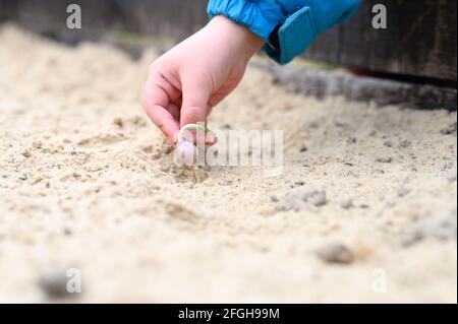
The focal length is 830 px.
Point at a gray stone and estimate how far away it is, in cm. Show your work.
Position in the image: (336, 254)
Edge pixels: (317, 251), (354, 257)
Apparent size = √((354 - 317)² + (257 - 251)²) = 37 px
Actual size ≈ 2.1 cm
Distance = focal length × actual size / apparent size = 830 × 2.1 / 37 = 47.1 cm
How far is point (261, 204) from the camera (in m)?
0.54
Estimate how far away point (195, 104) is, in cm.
58.9
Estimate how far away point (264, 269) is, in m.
0.45
